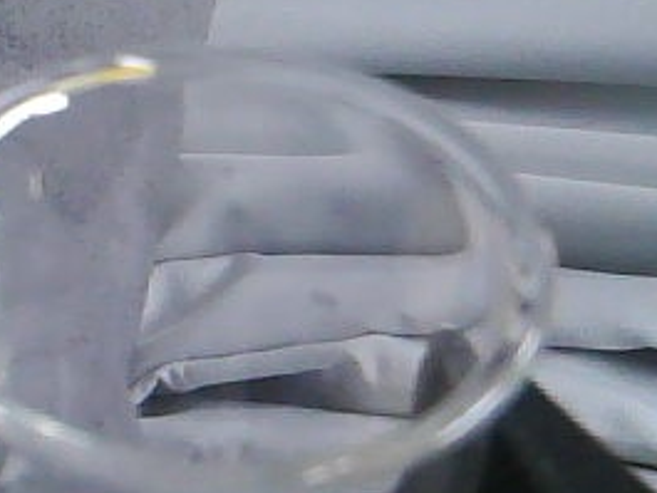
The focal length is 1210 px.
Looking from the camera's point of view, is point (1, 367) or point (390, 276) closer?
point (1, 367)

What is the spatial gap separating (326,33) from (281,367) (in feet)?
1.932

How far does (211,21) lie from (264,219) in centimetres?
60.5

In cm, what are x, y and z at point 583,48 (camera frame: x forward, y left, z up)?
(65.9, -13.6, 10.7)

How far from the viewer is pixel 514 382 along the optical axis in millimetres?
106

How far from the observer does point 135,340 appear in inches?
4.02

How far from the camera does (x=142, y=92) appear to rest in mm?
89

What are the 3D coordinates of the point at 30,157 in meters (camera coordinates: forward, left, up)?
(0.083, 0.021, 0.006)

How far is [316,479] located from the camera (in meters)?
0.059

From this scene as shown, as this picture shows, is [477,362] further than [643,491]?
Yes

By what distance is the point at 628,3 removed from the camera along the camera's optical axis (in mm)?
657

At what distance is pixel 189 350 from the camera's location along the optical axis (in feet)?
0.362

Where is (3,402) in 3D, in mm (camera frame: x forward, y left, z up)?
(61, 16, -8)

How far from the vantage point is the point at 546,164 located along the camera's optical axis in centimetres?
62.8

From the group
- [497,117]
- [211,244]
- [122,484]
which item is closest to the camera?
[122,484]

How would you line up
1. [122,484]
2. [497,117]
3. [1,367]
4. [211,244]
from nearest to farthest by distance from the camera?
[122,484], [1,367], [211,244], [497,117]

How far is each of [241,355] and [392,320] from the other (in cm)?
1.4

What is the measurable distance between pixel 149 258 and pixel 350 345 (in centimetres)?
2.1

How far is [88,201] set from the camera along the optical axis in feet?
0.298

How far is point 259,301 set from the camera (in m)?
0.111
